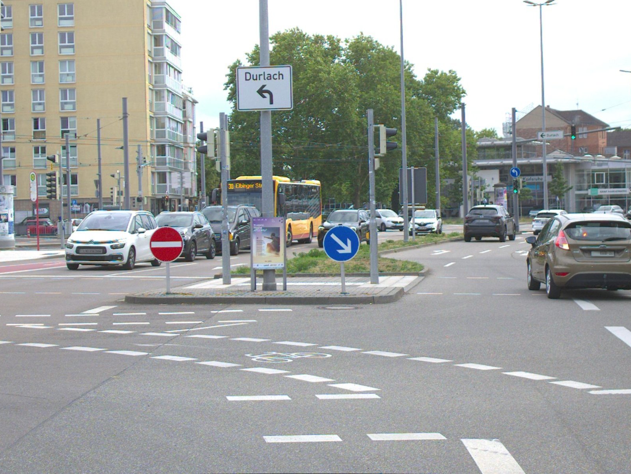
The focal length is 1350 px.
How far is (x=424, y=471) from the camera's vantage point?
7.88 m

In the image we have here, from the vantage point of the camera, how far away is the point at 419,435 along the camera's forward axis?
30.0 feet

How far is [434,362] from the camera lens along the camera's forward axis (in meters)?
13.5

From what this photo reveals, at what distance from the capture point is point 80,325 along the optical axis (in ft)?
58.9

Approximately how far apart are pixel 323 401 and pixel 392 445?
206 cm

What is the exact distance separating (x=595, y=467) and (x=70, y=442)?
335cm

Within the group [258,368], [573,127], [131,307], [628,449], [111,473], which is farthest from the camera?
[573,127]

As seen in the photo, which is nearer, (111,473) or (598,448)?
(111,473)

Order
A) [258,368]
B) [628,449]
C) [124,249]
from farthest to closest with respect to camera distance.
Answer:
1. [124,249]
2. [258,368]
3. [628,449]

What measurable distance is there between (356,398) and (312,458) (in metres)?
2.77

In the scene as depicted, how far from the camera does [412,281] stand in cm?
2809

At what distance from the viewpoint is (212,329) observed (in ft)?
56.6

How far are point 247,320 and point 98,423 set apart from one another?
9.22 metres

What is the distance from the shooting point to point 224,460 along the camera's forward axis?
8232 mm

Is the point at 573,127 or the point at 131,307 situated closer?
the point at 131,307

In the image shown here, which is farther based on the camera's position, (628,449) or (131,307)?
(131,307)

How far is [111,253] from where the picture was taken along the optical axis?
119 feet

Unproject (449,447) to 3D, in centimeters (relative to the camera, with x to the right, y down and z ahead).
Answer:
(87, 135, 878)

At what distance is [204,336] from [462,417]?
21.6ft

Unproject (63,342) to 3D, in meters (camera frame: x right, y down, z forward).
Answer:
(-2.92, 1.21, 15.62)

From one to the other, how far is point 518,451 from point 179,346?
7.03m

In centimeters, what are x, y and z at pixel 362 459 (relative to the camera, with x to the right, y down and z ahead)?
(29, 136, 834)

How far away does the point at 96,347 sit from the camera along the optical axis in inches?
589
